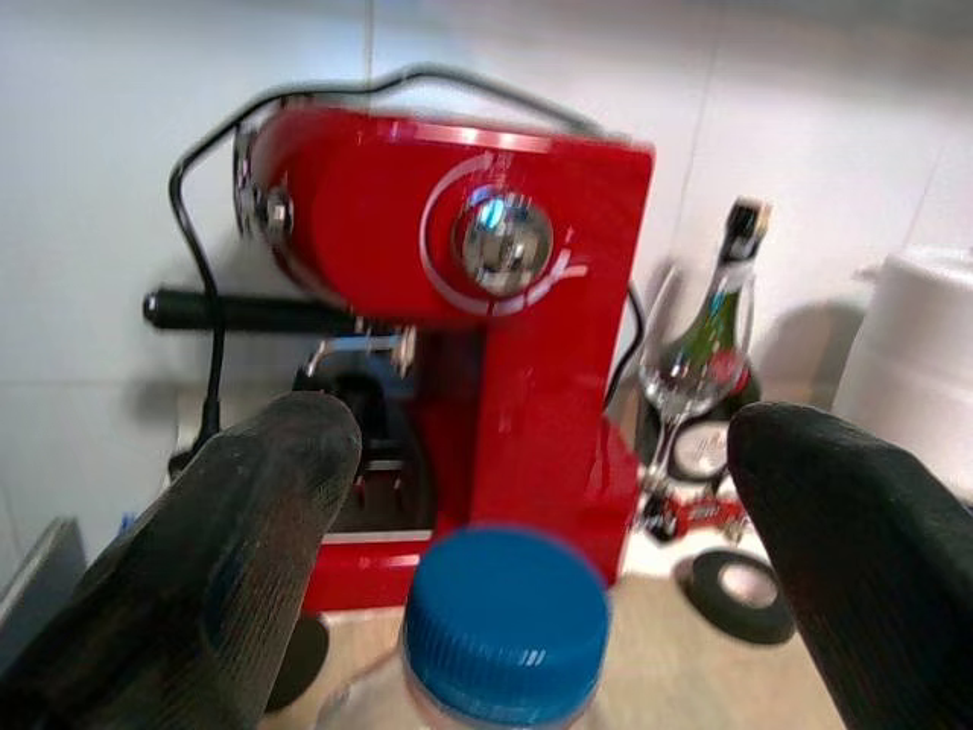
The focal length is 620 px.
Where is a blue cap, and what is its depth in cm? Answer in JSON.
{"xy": [505, 621], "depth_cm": 9.5}
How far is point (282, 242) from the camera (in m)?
0.31
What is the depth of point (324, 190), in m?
0.28
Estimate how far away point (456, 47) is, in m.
0.46
